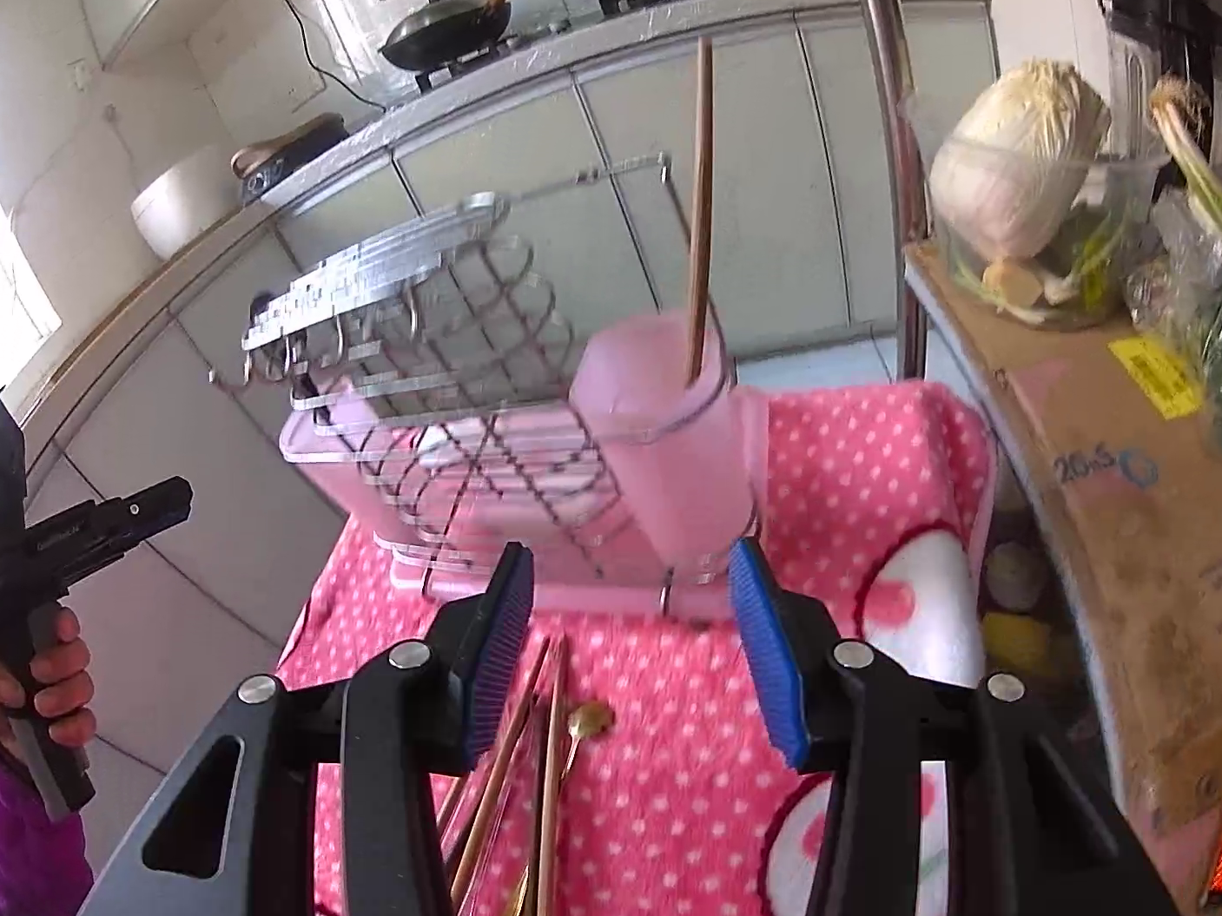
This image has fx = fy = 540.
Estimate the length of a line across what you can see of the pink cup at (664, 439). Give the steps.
True size ≈ 5.5 cm
Opposite edges: (610, 469), (732, 403)
Size in the image = √((732 − 610)² + (469 − 403)²) = 139 px
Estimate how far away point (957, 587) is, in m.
0.239
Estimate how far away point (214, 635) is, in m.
0.682
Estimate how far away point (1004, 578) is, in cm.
50.9
